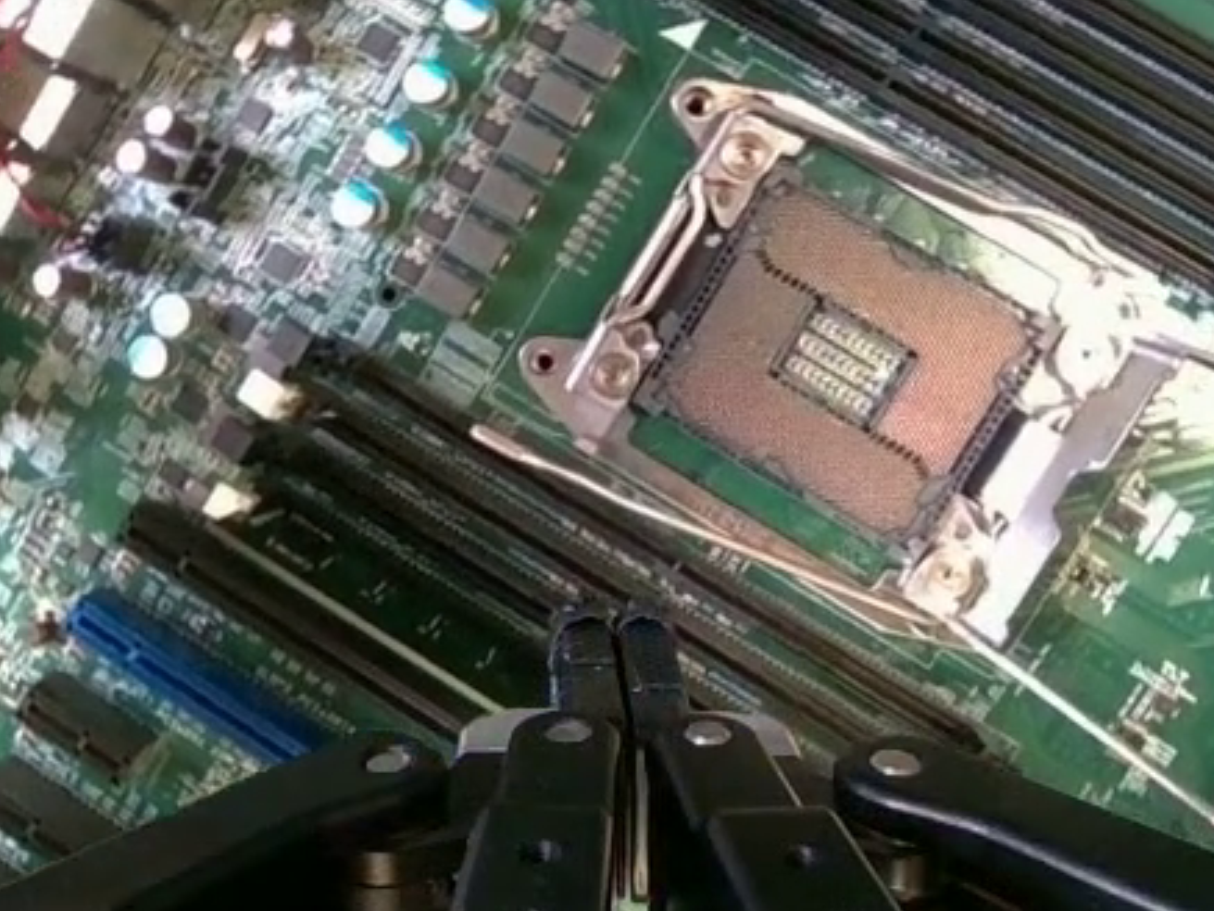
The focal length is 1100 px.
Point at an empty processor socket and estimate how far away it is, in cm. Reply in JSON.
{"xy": [840, 343], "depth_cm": 20.0}
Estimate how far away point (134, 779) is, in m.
0.216
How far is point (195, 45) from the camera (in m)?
0.215
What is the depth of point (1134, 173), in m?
0.190
